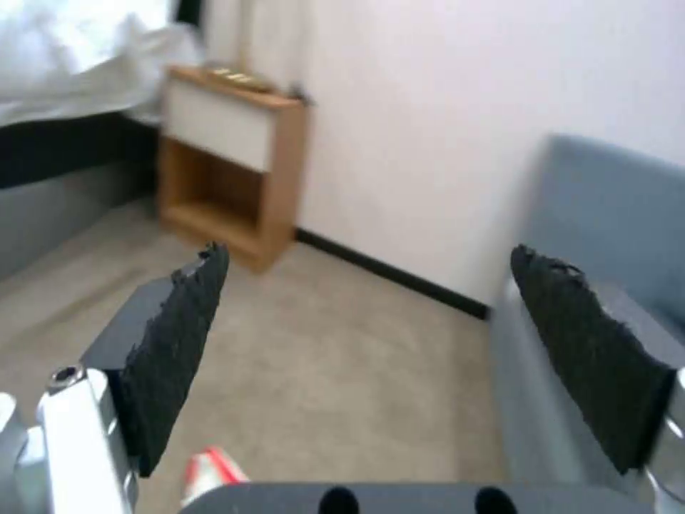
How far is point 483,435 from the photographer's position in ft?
2.953

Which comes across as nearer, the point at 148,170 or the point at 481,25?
the point at 481,25

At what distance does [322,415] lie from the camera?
31.99 inches

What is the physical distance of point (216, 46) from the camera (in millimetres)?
1339

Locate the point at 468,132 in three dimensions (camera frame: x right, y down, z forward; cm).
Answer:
(42.8, -32.7, 119.9)

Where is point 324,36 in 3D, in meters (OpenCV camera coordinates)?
(-0.072, -0.593, 1.235)

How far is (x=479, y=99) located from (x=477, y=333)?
2.013ft

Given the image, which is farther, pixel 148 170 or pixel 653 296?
pixel 148 170

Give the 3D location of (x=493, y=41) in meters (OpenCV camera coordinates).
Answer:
(0.476, -0.520, 1.107)

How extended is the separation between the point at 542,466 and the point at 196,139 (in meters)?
1.114

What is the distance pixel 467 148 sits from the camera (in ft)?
3.985

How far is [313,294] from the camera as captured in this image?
1.194 metres

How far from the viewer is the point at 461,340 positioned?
3.959ft

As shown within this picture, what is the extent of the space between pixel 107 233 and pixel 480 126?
128.2cm

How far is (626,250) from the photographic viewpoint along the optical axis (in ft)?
3.306

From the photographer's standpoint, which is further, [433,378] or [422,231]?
[422,231]

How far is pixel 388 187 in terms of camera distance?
1.325 m

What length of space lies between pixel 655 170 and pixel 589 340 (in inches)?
47.15

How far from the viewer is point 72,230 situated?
1039 mm

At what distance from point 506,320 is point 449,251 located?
351 millimetres

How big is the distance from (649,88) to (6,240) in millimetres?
1771
